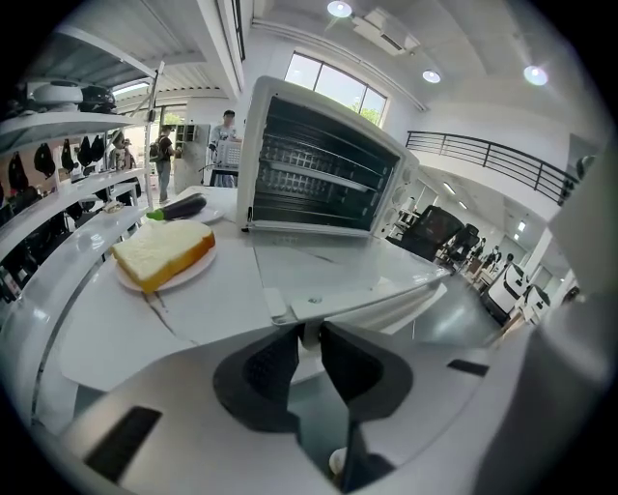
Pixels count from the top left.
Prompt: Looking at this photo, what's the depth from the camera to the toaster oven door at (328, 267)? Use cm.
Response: ~20.6 centimetres

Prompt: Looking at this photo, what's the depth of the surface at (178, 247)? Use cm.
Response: ~15.2 centimetres

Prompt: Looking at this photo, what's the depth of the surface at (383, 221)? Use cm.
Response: ~38.0 centimetres

